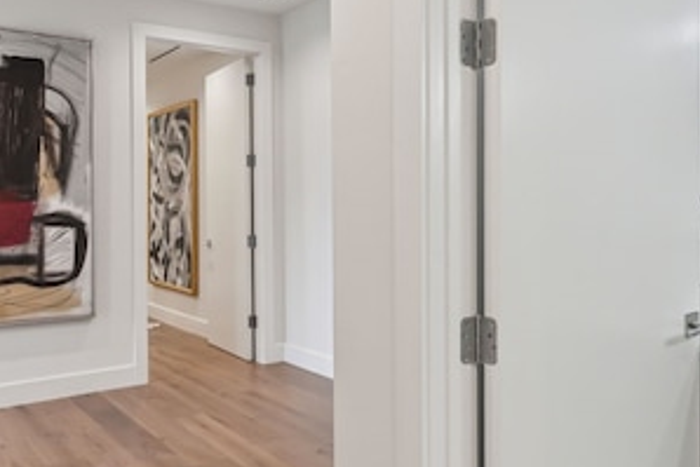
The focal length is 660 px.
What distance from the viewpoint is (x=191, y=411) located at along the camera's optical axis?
3.95 m

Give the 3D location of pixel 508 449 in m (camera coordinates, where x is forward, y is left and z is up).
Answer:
(1.41, -0.33, -0.45)

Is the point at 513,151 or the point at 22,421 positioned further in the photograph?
the point at 22,421

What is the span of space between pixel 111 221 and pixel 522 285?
11.2ft

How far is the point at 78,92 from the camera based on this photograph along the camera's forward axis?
13.3 feet

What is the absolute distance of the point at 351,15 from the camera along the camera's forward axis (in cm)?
150

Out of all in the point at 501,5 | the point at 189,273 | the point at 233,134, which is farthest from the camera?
the point at 189,273

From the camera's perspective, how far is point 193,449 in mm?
3358

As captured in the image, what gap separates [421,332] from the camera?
1.35 m

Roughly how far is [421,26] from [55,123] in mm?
3311

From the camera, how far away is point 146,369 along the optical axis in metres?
4.50

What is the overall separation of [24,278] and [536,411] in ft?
11.2

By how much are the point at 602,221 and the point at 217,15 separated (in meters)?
3.84

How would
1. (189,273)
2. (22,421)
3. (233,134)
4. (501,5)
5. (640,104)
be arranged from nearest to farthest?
(501,5) < (640,104) < (22,421) < (233,134) < (189,273)

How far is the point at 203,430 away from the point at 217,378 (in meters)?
1.07

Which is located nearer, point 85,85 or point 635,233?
point 635,233

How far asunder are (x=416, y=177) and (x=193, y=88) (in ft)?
17.0

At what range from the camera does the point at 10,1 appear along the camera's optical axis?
387cm

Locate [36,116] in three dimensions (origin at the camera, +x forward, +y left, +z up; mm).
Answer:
(3905, 1884, 709)

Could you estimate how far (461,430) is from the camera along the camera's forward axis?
140 cm

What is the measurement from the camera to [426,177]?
134 centimetres

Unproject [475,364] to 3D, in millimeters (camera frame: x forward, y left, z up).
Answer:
(1417, -262, -274)

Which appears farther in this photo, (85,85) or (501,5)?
(85,85)
